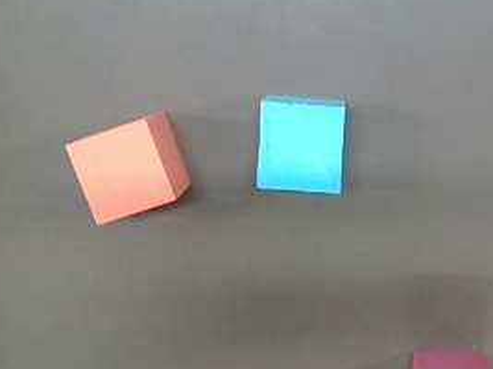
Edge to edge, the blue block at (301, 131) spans 57 mm.
